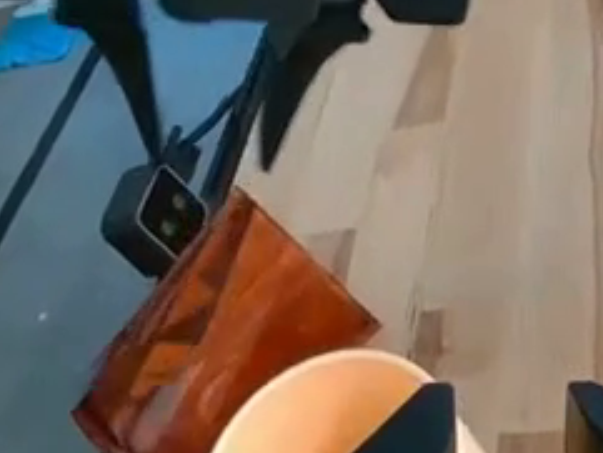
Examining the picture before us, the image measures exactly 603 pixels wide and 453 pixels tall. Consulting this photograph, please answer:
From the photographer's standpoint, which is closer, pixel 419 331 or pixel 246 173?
pixel 419 331

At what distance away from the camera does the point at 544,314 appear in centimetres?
33.9

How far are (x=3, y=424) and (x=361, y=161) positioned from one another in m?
1.63

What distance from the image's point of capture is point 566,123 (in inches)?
16.03

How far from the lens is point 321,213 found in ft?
1.48

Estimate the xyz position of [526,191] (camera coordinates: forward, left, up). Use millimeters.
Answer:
(389, -111, 17)

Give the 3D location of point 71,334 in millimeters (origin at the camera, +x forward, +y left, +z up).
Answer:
(1945, 510, -248)

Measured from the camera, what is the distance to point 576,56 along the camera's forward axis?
0.44 metres

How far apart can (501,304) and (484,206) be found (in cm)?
6.2

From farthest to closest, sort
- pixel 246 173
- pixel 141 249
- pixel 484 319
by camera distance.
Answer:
pixel 246 173 > pixel 141 249 > pixel 484 319

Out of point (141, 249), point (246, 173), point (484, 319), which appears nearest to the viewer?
point (484, 319)

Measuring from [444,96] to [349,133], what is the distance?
6.0 cm

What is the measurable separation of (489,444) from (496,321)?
0.06 m

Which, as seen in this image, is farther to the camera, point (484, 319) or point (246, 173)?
point (246, 173)

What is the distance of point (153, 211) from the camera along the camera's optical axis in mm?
445

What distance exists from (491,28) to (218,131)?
186 mm

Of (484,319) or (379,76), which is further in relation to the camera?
(379,76)

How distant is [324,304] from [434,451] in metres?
0.28

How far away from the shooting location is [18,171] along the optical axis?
8.262 feet

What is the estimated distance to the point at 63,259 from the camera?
2143 millimetres

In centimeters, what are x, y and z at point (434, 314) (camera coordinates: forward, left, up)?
(36.9, -6.2, -4.1)

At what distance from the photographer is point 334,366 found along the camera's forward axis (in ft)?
0.85

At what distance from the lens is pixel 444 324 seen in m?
0.36
